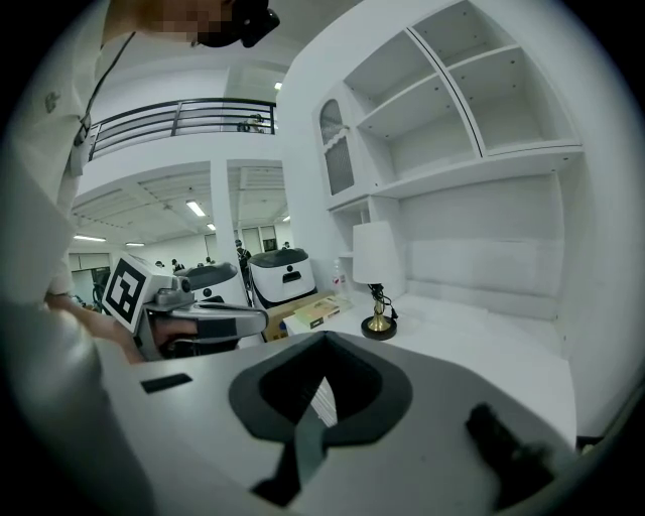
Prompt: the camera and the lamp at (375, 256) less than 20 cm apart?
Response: no

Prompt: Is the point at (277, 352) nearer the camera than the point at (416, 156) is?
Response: yes

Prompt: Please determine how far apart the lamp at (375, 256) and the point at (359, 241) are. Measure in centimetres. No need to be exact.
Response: 7 cm

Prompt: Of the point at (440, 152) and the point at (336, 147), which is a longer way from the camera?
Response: the point at (336, 147)

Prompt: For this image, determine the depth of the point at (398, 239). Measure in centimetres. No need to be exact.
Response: 70 cm

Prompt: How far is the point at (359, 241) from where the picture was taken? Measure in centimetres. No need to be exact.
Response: 44 cm

